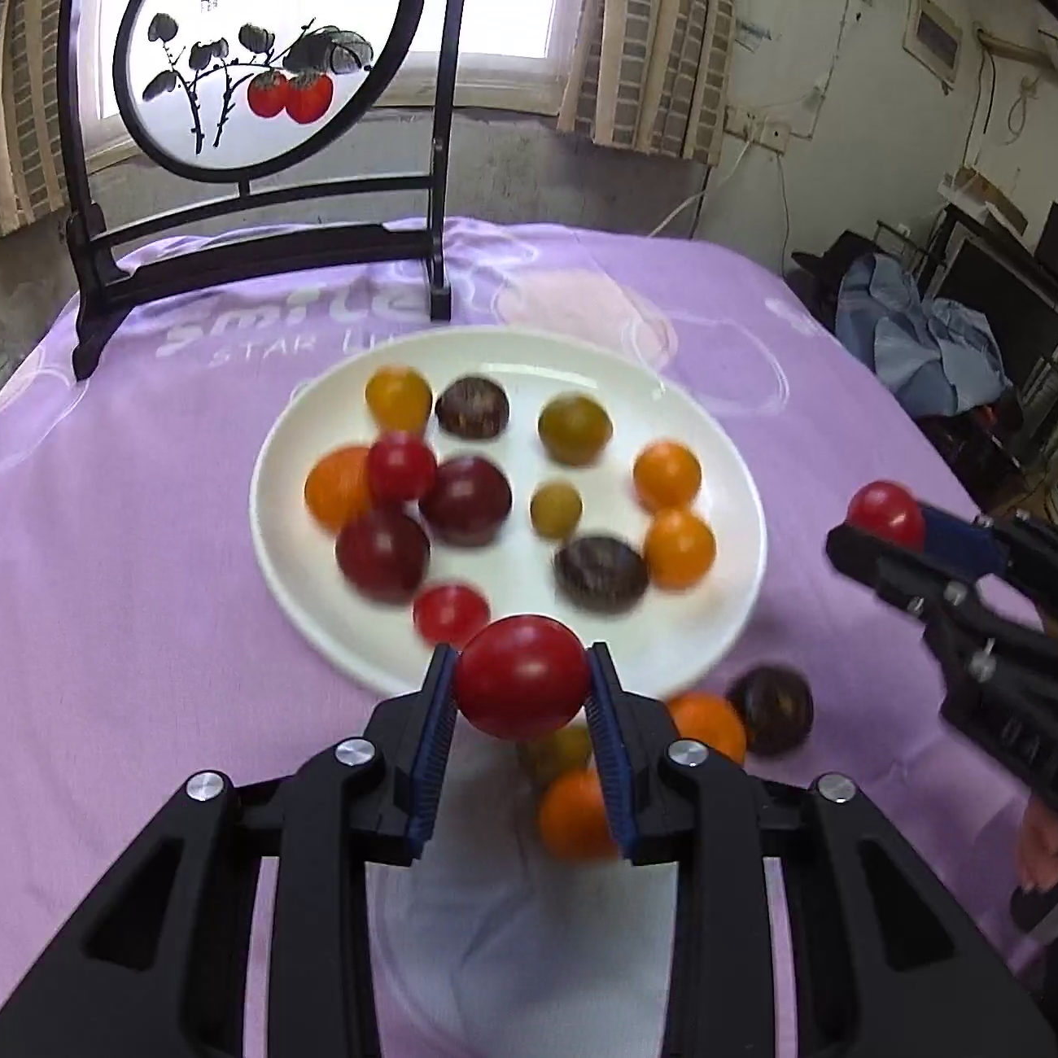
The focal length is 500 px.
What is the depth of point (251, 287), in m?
0.389
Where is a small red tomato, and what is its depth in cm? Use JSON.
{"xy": [452, 615], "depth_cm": 18.8}
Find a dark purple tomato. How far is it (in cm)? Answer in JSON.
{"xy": [384, 548], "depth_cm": 19.2}
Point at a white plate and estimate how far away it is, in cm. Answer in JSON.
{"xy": [669, 640], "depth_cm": 21.4}
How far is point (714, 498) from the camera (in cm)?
26.7
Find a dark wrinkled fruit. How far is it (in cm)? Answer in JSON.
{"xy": [601, 574], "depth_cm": 21.2}
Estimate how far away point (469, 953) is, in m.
0.136
